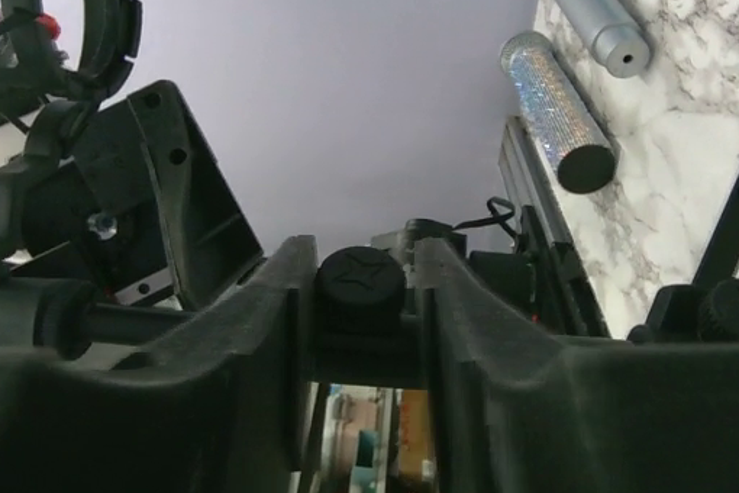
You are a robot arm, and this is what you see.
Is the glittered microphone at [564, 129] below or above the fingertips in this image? The glittered microphone at [564, 129] appears above the fingertips in the image.
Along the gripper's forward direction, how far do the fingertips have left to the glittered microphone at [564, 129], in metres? Estimated 0.174 metres.
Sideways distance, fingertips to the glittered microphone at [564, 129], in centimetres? Around 11.4 centimetres to the right.
